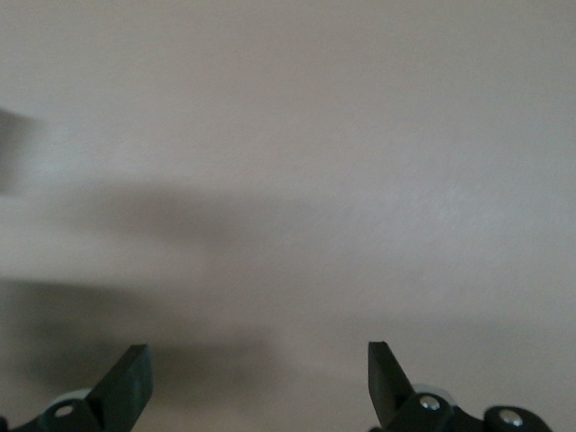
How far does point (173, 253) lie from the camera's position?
26.8 cm

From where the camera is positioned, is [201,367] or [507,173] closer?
[201,367]

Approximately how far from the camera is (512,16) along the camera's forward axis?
30.4 cm

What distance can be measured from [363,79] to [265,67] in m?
0.078

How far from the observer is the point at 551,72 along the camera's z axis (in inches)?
11.90

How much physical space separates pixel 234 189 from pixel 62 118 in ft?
0.451

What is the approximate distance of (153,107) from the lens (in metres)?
0.275

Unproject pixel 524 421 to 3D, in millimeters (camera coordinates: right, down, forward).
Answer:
(60, 52, 94)

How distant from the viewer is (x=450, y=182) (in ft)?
0.944

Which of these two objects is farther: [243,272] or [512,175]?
[512,175]

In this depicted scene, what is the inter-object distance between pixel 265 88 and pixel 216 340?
0.192 meters

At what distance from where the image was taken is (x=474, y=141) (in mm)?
292

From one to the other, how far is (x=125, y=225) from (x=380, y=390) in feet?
0.691

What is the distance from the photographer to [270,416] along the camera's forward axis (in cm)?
26.1

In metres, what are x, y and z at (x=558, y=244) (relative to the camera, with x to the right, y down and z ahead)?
(0.214, 0.023, 0.291)

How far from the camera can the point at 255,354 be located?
26.4cm

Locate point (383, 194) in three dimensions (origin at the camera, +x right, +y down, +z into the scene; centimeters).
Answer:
(7.3, -1.7, 28.3)

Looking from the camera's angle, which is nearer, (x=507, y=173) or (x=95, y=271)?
(x=95, y=271)

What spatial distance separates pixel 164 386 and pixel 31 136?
20.5 centimetres

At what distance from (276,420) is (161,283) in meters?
0.127

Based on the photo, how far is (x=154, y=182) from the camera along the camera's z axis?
0.271 m
